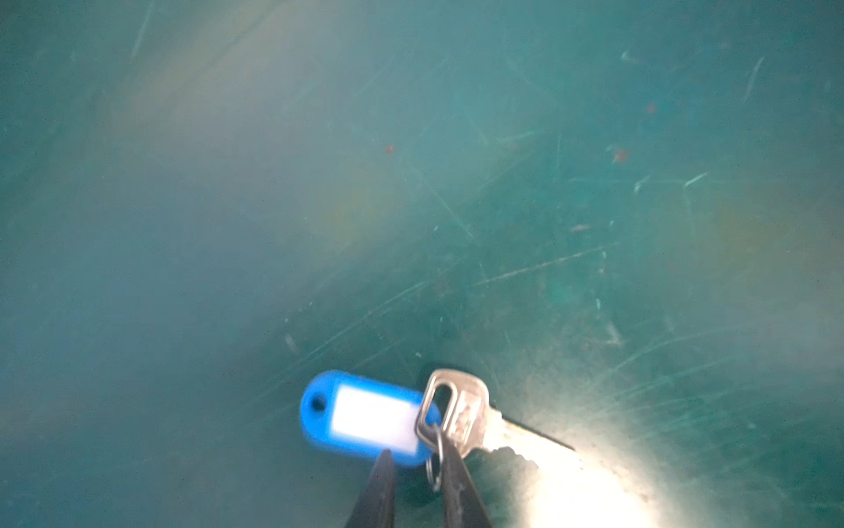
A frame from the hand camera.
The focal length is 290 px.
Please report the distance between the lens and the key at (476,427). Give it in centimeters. ~9.8 centimeters
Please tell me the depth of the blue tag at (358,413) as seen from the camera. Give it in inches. ~4.0 inches
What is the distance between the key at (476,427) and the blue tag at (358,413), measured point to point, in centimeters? ~3.9 centimeters
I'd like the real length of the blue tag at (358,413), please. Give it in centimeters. ~4.0 centimeters
